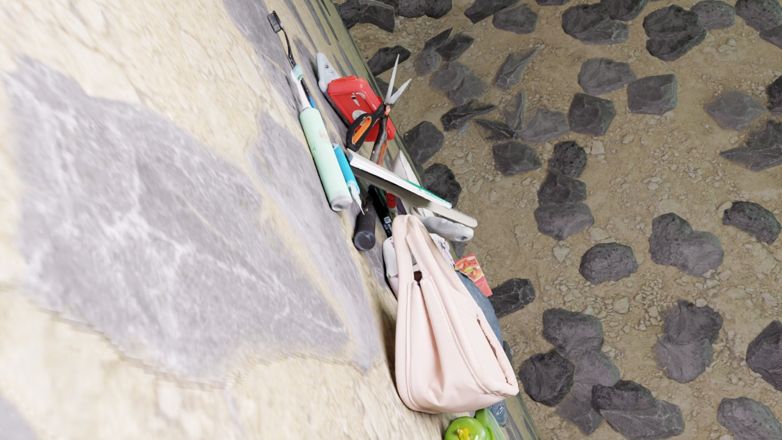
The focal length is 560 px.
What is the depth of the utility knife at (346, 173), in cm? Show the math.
Opposite edges: (336, 143), (363, 211)
Actual size parallel to the image plane ≈ 9.2 cm
Size in the image = √((363 − 336)² + (211 − 143)²) = 73 px
Distance from the camera = focal length × actual size / size in the image = 560 × 9.2 / 73 = 70.6 cm
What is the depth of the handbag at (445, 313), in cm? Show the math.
Opposite edges: (397, 216), (486, 407)
Actual size parallel to the image plane ≈ 24.0 cm
Size in the image = √((486 − 397)² + (407 − 216)²) = 211 px
Distance from the camera = focal length × actual size / size in the image = 560 × 24.0 / 211 = 63.7 cm
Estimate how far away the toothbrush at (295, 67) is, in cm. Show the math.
Opposite edges: (270, 13), (316, 107)
Actual size parallel to the image plane ≈ 15.4 cm
Size in the image = √((316 − 270)² + (107 − 13)²) = 105 px
Distance from the camera = focal length × actual size / size in the image = 560 × 15.4 / 105 = 82.1 cm
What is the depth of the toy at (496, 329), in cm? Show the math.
Opposite edges: (467, 276), (503, 425)
Actual size parallel to the image plane ≈ 27.4 cm
Size in the image = √((503 − 467)² + (425 − 276)²) = 153 px
Distance from the camera = focal length × actual size / size in the image = 560 × 27.4 / 153 = 100.3 cm
